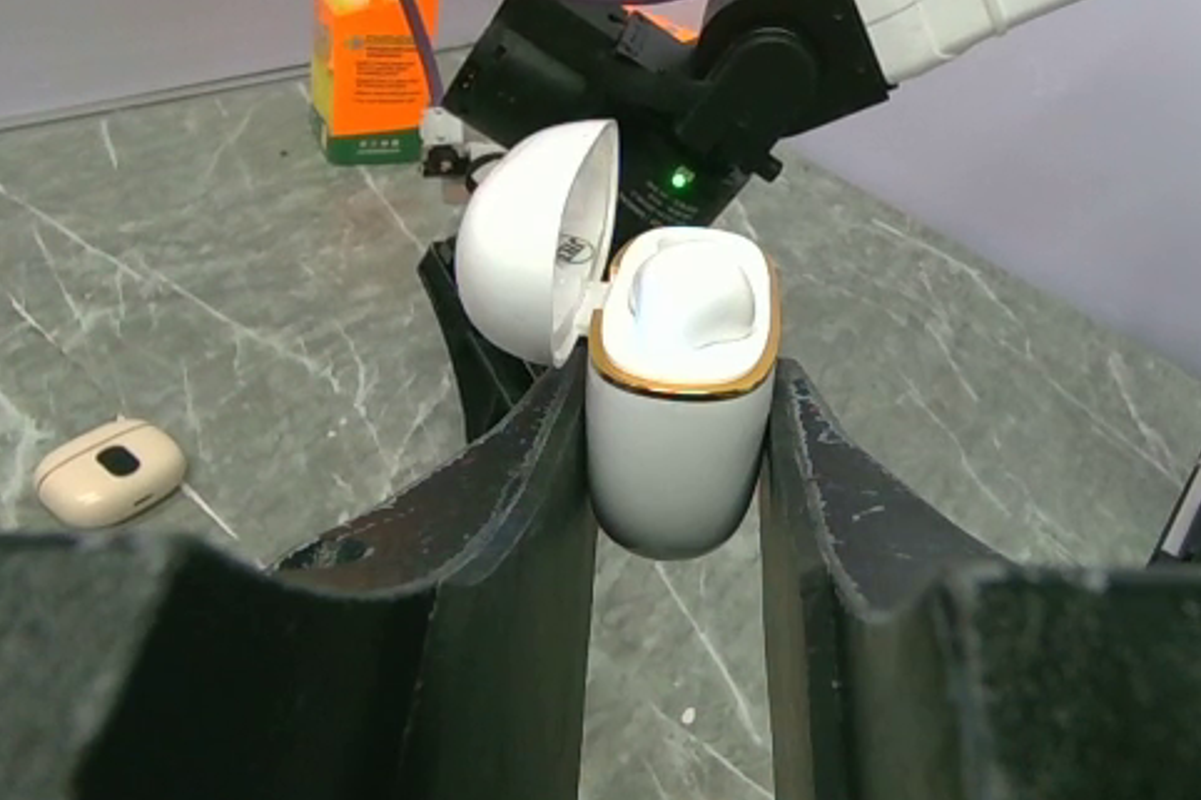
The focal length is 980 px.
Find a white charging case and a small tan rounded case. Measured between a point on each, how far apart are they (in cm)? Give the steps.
White charging case: at (678, 327), depth ≈ 11.4 cm
Small tan rounded case: at (98, 479), depth ≈ 41.1 cm
Gap in the image plane ≈ 27.7 cm
Depth gap = 41.1 - 11.4 = 29.7 cm
Total distance = √(gap in the image plane² + depth gap²) = √(27.7² + 29.7²) = 40.6 cm
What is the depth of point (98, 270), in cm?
54.8
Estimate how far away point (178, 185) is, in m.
0.632
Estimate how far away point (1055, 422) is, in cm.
66.1
